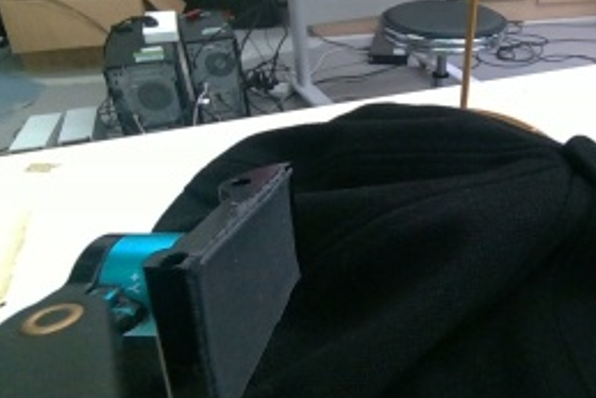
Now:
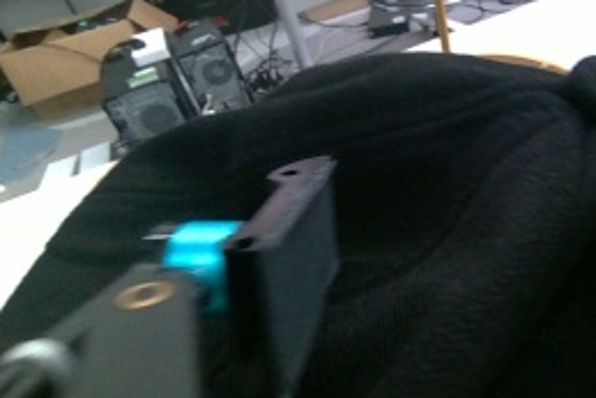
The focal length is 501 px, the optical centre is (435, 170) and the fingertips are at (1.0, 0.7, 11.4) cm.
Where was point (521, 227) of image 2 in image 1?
[485, 250]
